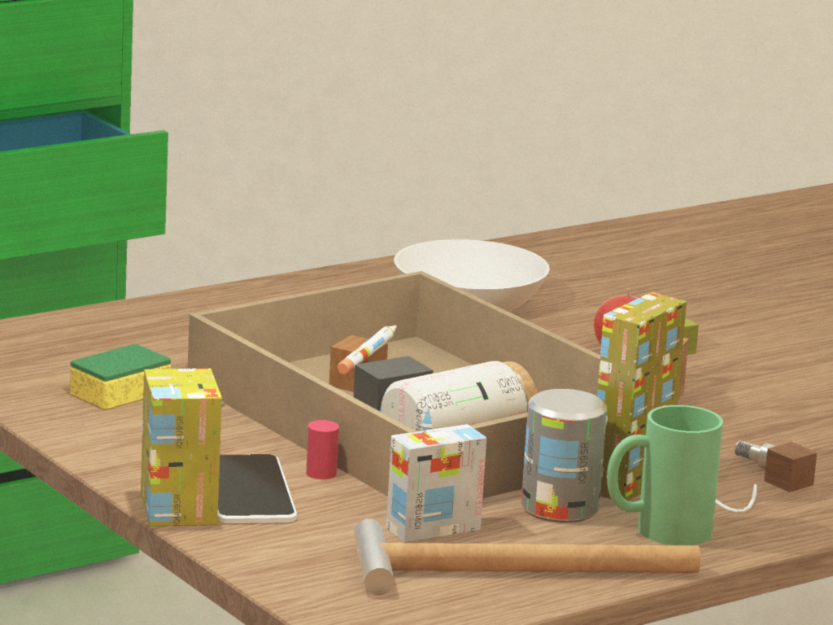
farther item, the spot at pixel x=739, y=338 vs the hammer at x=510, y=557:
spot at pixel x=739, y=338
farther item, the spot at pixel x=377, y=344 vs the spot at pixel x=12, y=502:
spot at pixel x=12, y=502
distance the box at x=180, y=447 to the hammer at x=510, y=557 (centimetres):
32
the box at x=180, y=447 observed depth (centimetres):
287
distance the phone at x=253, y=491 to the bolt at x=752, y=452 (centimetres):
51
spatial distance the spot at pixel x=737, y=439 to the spot at pixel x=705, y=343 (centimetres):
28
